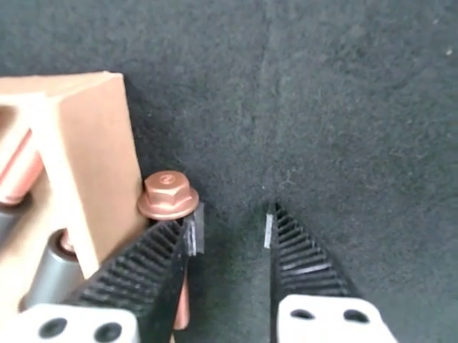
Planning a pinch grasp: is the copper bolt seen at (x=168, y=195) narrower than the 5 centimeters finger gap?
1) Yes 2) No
1
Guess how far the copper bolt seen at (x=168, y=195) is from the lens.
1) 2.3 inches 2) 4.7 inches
2
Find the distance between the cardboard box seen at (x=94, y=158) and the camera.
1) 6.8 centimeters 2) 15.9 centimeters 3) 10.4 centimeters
3
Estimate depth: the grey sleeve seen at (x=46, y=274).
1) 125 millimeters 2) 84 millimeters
1
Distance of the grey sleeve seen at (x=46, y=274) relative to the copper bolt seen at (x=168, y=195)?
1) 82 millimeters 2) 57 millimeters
2
